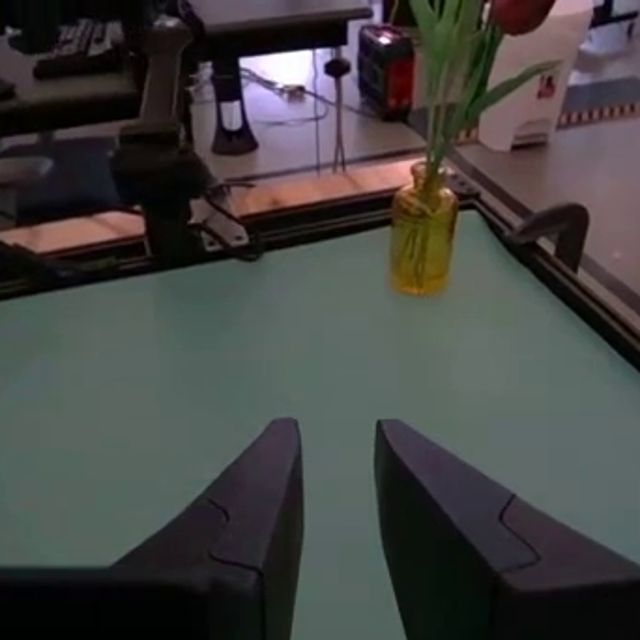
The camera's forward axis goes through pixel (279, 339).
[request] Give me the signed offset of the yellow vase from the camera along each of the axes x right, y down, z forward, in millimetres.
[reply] [137, -135, 585]
